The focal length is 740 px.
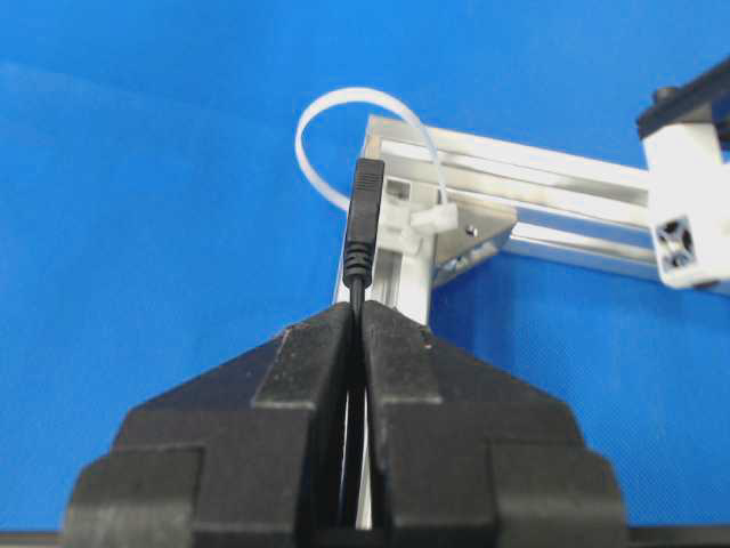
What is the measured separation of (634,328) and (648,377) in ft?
0.067

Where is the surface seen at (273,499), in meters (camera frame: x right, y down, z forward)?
(-0.010, 0.023, 0.081)

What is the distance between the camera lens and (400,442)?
0.083m

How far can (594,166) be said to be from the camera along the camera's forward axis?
27.7 cm

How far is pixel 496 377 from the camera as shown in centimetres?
10.7

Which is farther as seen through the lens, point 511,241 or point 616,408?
point 511,241

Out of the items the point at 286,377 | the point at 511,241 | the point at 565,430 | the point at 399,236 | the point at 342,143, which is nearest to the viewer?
the point at 565,430

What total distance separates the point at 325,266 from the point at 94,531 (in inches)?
7.80

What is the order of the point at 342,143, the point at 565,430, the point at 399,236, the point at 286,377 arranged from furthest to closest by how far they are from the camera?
the point at 342,143, the point at 399,236, the point at 286,377, the point at 565,430

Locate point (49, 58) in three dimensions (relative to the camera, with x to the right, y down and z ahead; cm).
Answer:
(-13.1, -9.5, 31.2)

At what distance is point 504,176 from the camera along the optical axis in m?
0.273

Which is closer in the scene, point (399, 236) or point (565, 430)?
point (565, 430)

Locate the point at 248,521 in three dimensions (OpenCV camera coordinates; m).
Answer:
(-0.012, 0.025, 0.079)

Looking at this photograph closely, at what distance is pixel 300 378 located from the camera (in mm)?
108

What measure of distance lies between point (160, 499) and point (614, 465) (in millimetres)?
200

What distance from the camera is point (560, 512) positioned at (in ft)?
0.254

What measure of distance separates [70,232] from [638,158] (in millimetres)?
238

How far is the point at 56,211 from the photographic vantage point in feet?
0.885

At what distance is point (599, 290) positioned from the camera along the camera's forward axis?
285 mm

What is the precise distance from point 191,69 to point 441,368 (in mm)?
251

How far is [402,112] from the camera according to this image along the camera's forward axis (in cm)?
20.5

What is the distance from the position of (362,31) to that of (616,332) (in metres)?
0.183
